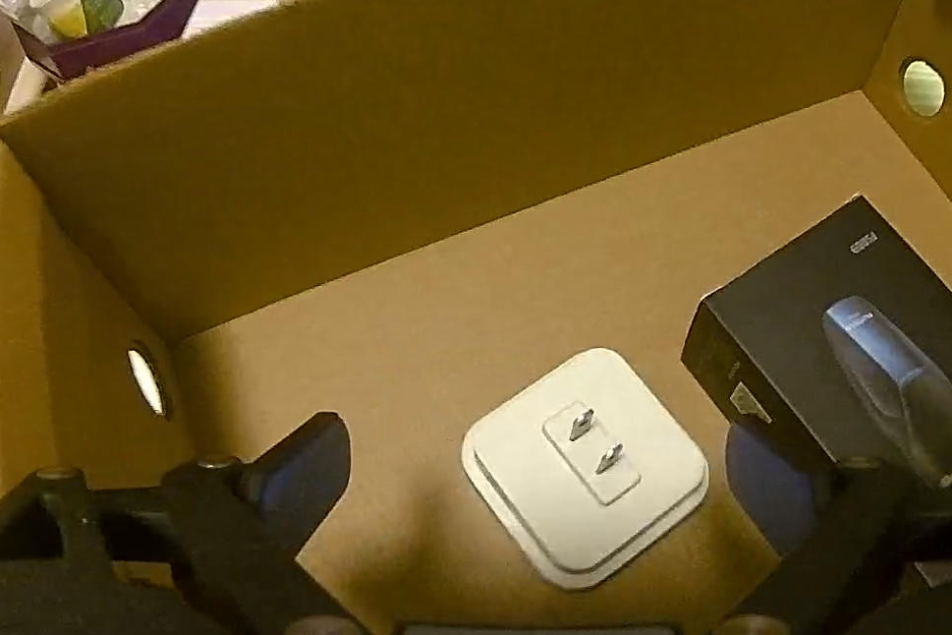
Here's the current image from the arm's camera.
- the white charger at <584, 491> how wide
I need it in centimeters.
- 5.9 cm
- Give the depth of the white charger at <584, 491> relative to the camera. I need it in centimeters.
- Approximately 19.9 cm.
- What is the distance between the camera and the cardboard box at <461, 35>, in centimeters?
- Approximately 19.5 cm.
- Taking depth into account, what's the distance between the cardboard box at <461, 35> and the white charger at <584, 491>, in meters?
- I get 0.131 m.
